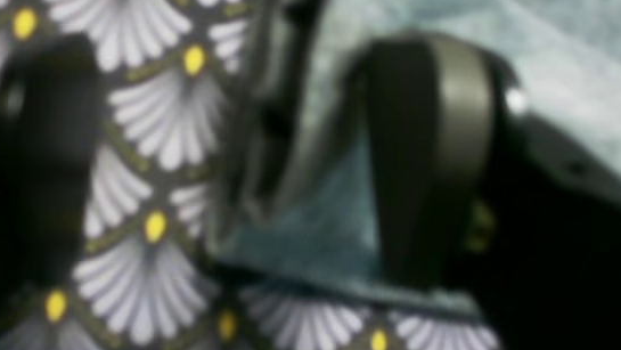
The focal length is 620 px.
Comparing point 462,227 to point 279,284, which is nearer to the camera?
point 462,227

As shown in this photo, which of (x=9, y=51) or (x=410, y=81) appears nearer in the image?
(x=410, y=81)

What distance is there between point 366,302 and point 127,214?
0.197 ft

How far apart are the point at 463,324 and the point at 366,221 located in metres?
0.044

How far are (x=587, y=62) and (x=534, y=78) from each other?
2.7cm

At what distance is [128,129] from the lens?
0.428 ft

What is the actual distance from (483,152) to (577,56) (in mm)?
79

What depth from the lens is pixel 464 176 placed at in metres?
0.086

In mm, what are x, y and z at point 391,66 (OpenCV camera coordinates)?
(13, -17, 99)

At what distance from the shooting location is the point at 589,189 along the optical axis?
76 mm

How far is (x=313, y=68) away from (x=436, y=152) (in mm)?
44

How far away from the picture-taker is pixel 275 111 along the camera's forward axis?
0.417 ft

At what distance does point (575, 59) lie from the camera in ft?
0.489

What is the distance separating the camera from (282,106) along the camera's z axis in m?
0.127

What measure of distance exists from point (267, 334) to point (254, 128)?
0.159 feet

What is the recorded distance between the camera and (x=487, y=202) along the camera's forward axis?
0.091 meters

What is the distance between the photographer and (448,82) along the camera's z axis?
0.085 metres

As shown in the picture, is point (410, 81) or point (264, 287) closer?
point (410, 81)

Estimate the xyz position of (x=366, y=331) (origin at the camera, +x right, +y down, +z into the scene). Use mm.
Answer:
(12, 36, 153)

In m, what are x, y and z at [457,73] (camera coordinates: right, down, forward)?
(0.020, -0.014, 0.086)

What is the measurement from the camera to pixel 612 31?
6.12 inches
